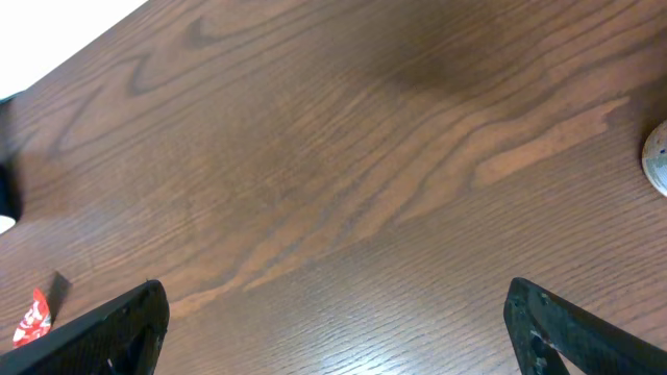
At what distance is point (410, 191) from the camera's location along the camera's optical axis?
282 mm

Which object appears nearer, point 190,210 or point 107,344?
point 107,344

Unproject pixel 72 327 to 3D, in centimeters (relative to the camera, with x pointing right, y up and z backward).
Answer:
(-5.1, -2.8, -6.6)

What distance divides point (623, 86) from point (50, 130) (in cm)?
59.6

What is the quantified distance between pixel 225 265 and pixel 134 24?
0.31 metres

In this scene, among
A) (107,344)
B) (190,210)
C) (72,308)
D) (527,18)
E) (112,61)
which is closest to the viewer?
(107,344)

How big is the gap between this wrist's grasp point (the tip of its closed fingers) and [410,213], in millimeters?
198

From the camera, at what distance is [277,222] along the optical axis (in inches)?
12.42

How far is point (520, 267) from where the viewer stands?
0.25 metres

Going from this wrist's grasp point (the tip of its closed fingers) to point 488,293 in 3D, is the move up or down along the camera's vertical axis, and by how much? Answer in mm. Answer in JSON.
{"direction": "down", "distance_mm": 47}

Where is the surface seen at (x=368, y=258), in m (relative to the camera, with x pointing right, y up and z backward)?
(0.032, -0.062, -0.287)

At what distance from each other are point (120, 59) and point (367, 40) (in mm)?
300

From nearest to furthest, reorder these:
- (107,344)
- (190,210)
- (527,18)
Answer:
(107,344) < (527,18) < (190,210)

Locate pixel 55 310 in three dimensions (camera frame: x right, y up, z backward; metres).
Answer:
(-0.317, -0.144, -0.386)

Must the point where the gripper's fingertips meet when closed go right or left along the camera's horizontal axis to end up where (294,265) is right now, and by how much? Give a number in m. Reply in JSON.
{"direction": "left", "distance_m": 0.032}

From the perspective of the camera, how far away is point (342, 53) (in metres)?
0.32

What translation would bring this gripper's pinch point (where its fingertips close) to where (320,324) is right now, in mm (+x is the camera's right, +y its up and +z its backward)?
(-8, -85, -198)

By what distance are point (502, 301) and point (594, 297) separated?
0.06 meters

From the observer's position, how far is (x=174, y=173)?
35.8 centimetres

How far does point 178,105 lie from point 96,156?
0.13 meters

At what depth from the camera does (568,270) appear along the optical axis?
243 millimetres

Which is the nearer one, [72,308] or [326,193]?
[326,193]

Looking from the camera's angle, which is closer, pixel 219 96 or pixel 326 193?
pixel 326 193

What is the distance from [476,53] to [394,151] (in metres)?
0.10

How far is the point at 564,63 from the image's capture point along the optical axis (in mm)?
258

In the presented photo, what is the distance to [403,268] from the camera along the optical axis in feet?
0.91

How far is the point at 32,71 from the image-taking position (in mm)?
431
